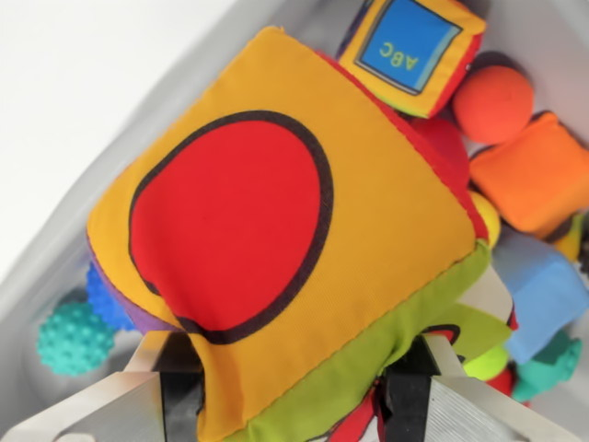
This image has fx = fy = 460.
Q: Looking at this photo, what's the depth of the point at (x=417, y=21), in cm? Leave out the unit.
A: 31.4
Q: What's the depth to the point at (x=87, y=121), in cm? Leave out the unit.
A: 40.8
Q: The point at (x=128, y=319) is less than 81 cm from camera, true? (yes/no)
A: yes
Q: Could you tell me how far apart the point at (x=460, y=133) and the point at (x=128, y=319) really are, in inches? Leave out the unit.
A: 12.5
